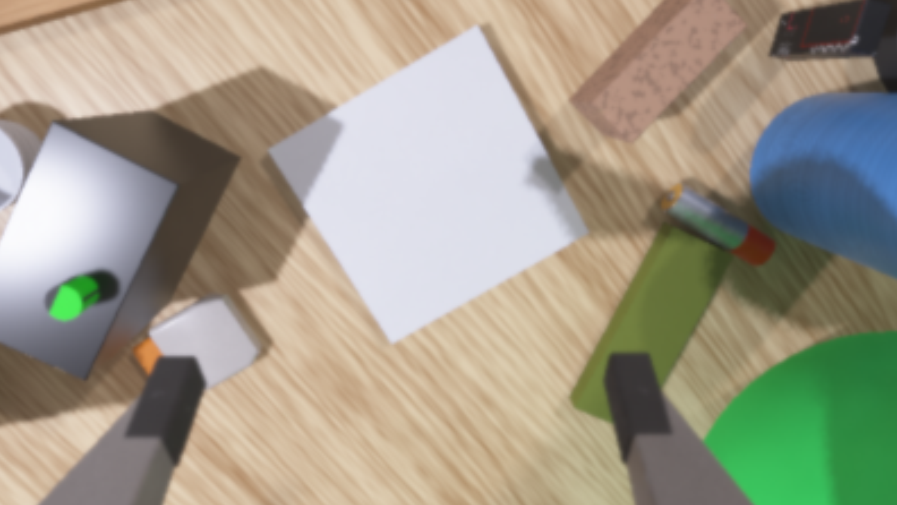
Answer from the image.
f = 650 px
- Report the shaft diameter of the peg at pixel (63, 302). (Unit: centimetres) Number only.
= 1.1
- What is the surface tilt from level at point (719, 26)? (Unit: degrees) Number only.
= 0
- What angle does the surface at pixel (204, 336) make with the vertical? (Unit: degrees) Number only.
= 90
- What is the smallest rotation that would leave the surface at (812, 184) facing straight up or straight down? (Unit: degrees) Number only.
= 90
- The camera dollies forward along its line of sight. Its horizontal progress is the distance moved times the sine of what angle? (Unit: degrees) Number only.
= 15
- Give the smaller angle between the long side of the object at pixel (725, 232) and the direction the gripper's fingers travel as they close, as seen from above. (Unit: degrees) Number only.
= 31
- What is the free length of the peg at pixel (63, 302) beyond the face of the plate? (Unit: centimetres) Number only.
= 1.1
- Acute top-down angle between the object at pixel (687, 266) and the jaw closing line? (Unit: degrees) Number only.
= 64
